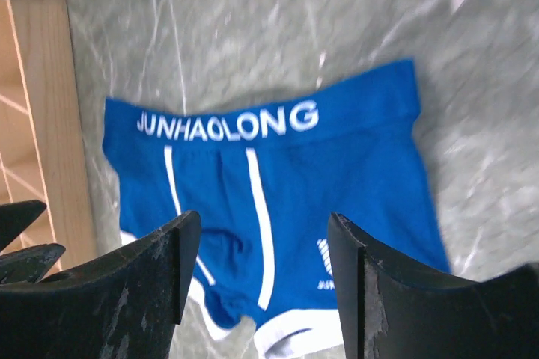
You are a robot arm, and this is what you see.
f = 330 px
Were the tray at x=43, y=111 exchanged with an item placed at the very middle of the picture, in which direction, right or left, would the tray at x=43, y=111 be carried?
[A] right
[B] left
A
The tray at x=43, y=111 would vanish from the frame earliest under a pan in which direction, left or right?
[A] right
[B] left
A
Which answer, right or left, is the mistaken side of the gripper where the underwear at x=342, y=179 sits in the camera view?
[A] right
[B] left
B
